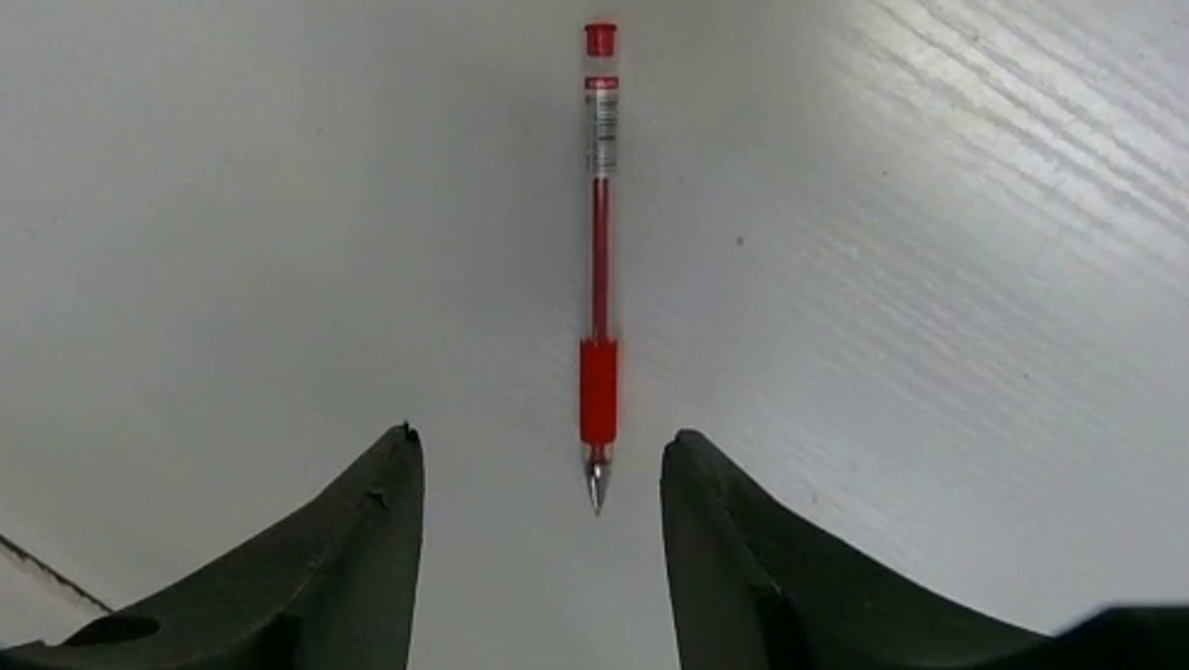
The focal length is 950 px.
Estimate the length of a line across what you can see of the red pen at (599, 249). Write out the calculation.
Actual size ~ 13.9 cm
Edges: (598, 513), (601, 22)
Size in the image = sqrt((601 - 598)**2 + (513 - 22)**2) = 491 px
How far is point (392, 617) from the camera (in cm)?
11.7
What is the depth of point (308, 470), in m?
0.302
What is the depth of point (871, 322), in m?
0.248
